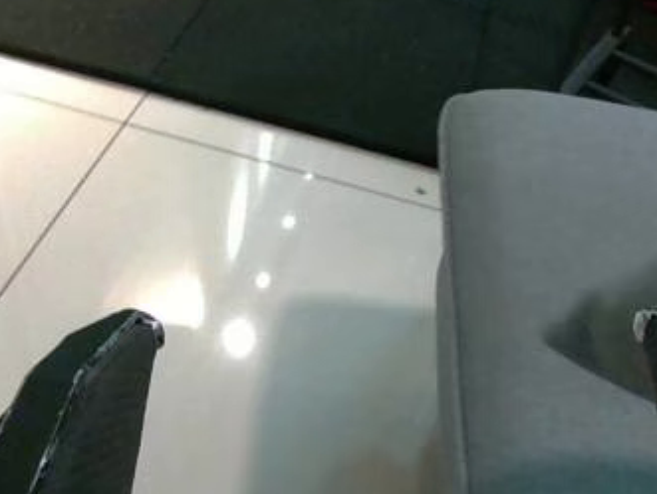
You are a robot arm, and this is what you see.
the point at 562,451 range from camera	45.1 centimeters
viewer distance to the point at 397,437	89.6 centimeters
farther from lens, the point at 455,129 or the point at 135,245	the point at 135,245
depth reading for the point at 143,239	103.9 centimeters
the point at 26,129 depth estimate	114.7 centimeters
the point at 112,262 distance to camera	100.6 centimeters
